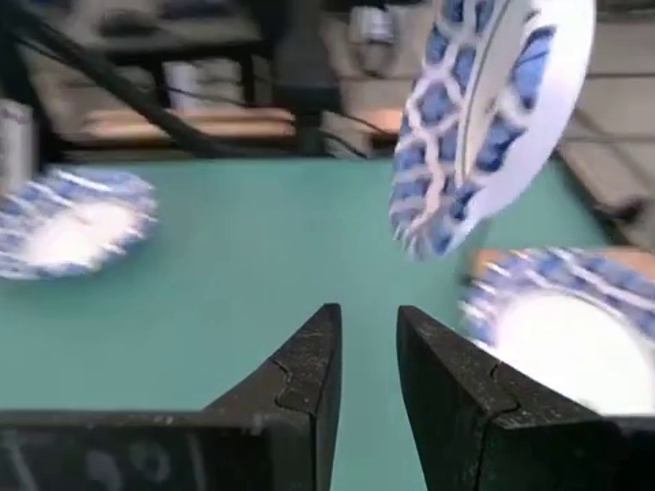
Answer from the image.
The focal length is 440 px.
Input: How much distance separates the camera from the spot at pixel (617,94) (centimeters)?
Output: approx. 282.2 cm
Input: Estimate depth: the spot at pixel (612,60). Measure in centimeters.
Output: approx. 322.9 cm
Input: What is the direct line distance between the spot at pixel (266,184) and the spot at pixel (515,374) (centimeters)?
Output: approx. 58.3 cm
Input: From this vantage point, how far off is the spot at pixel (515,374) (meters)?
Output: approx. 0.069 m
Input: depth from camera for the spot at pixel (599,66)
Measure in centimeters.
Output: approx. 315.1 cm
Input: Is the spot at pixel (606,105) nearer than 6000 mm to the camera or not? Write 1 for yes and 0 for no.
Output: 1
